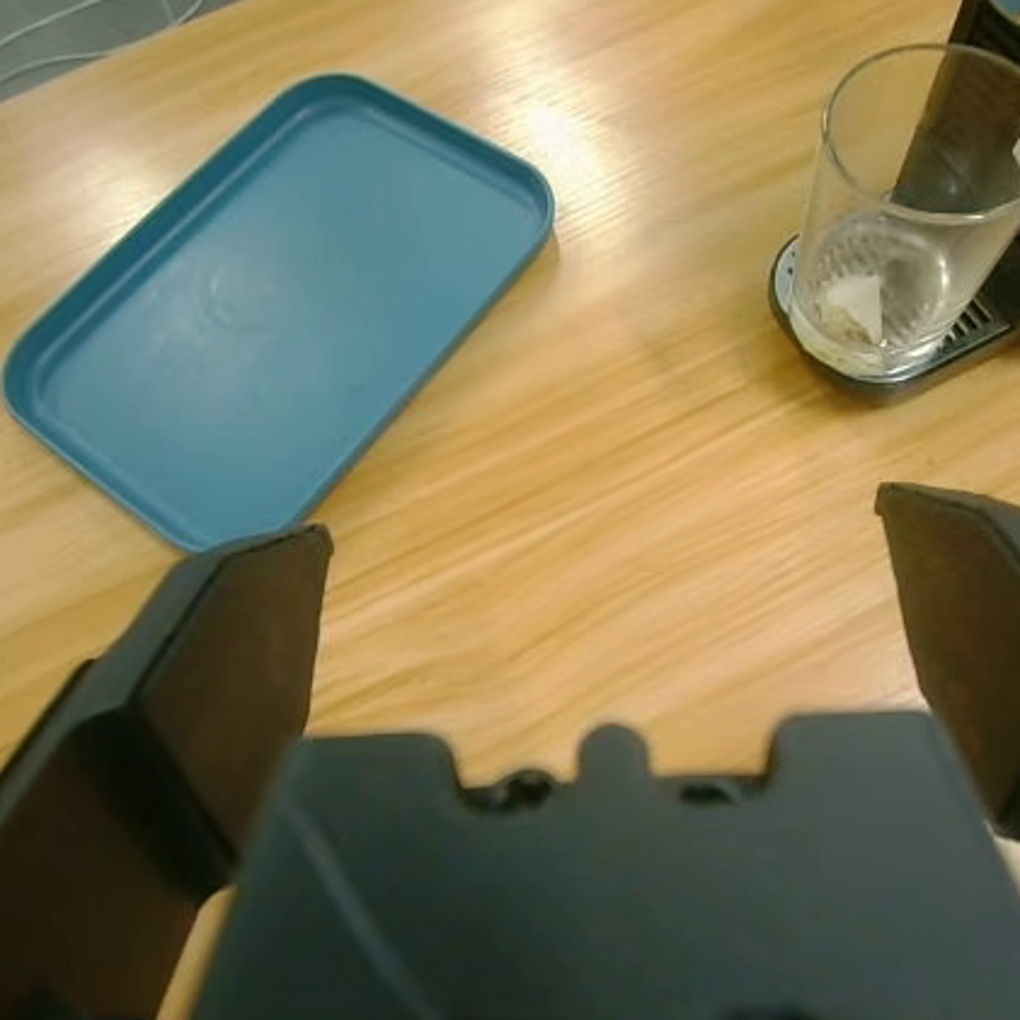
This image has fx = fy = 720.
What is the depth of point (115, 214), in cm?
36.1
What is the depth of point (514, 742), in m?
0.274
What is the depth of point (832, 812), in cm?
5.2
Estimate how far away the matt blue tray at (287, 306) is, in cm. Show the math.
Physical span: about 24.0 cm
Edge pixels: (105, 493), (440, 116)
Apparent span = sqrt((440 - 105)^2 + (493 - 116)^2) = 504 px
Distance from the camera = focal length * physical span / apparent span = 720 * 24.0 / 504 = 34.3 cm
